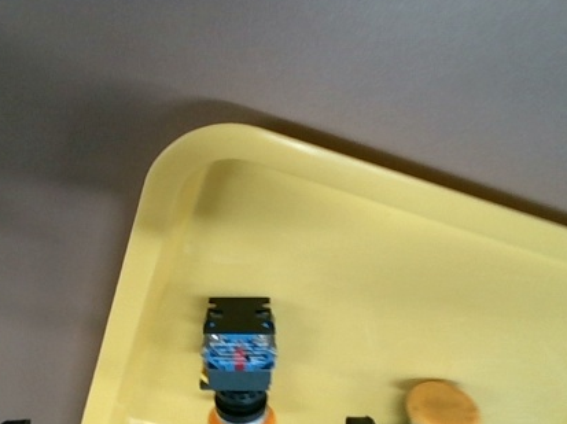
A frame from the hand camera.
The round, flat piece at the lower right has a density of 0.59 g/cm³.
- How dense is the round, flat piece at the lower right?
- Its density is 0.59 g/cm³.
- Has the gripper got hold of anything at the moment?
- No, it doesn't appear to be holding anything.
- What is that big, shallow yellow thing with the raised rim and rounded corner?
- A tray
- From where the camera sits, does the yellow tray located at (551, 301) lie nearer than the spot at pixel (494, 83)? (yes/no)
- no
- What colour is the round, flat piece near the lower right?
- Orange
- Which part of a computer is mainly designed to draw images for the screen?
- The graphics card, or GPU
